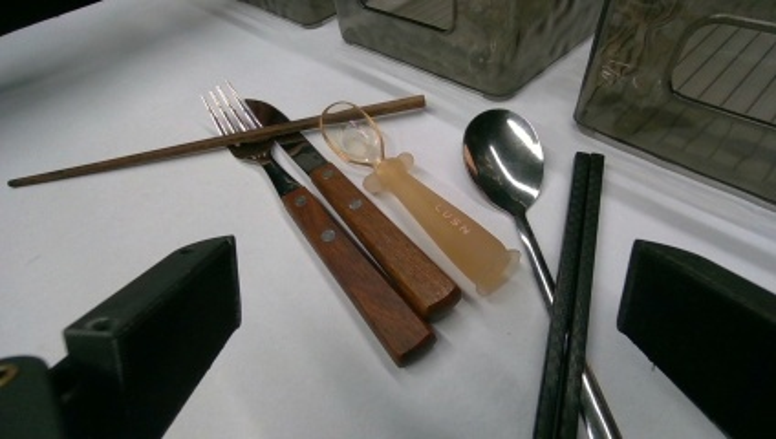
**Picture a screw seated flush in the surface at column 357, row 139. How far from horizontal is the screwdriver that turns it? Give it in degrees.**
85

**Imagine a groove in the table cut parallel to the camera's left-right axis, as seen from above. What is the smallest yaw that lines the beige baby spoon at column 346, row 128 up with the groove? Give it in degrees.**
61

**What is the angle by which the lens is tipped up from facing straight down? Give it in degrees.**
41

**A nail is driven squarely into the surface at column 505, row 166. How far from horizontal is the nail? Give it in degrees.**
67

